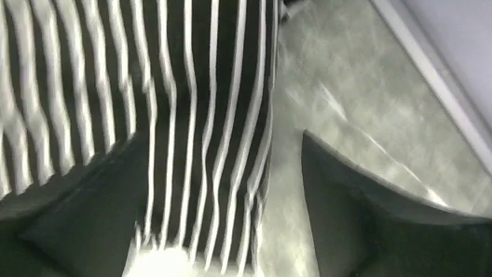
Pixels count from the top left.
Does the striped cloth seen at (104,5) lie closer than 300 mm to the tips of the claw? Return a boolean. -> true
